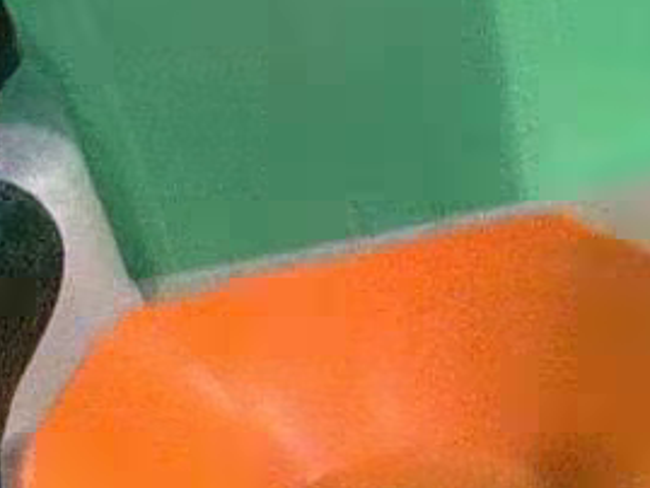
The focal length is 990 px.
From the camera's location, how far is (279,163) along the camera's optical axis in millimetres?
413

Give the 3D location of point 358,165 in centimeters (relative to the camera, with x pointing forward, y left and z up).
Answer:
(41.7, -1.4, 3.3)

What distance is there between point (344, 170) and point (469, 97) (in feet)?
0.198

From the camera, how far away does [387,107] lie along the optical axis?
0.403 meters

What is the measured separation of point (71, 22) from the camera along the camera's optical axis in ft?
1.221

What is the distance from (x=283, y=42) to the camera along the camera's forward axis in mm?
383

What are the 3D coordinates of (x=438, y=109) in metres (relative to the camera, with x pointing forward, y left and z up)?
(0.405, -0.046, 0.055)

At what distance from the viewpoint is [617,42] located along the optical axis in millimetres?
393

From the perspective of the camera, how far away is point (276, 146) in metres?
0.408

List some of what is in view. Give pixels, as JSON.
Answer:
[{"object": "orange bowl", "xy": [387, 428]}]

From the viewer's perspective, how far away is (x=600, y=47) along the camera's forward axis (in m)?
0.394

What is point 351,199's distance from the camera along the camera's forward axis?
0.426m

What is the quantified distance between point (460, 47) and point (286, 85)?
71mm
